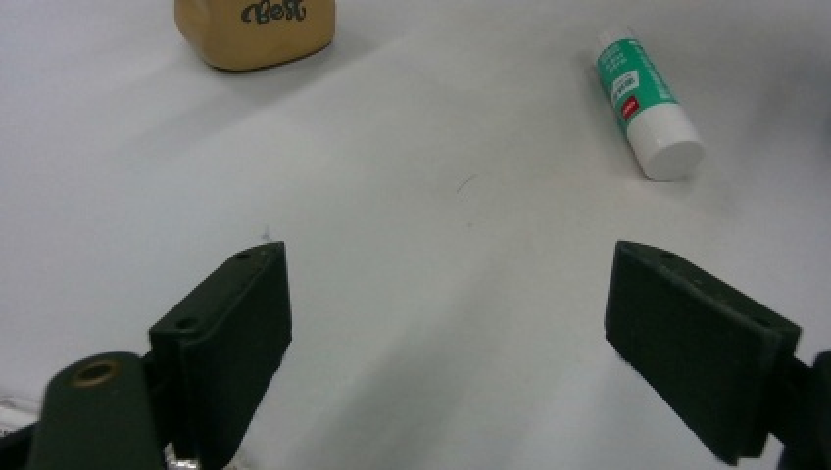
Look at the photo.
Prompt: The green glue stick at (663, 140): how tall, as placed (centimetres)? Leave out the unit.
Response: 3

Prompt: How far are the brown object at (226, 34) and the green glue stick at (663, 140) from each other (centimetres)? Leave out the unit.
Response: 21

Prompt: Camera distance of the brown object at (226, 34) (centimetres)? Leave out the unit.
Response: 21

